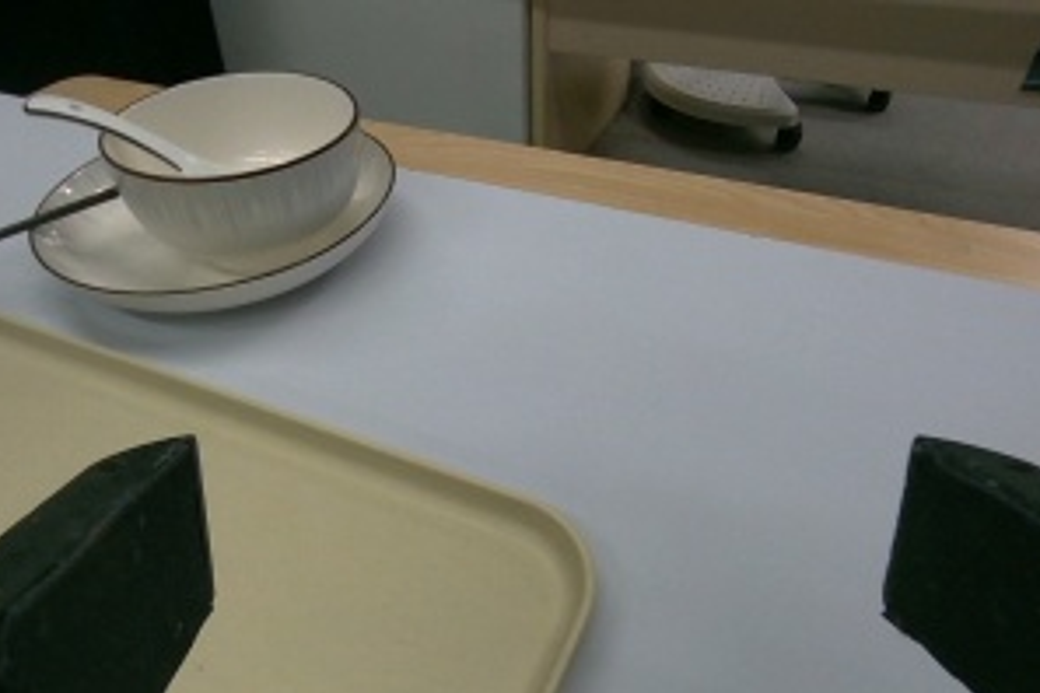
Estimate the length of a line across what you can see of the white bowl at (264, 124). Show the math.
Actual span ≈ 11.0 cm
Edge pixels: (131, 210), (355, 111)
Span in the image = √((355 - 131)² + (210 - 111)²) = 245 px
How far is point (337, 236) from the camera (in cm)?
35.1
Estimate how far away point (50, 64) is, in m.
1.267
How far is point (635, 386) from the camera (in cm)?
30.8
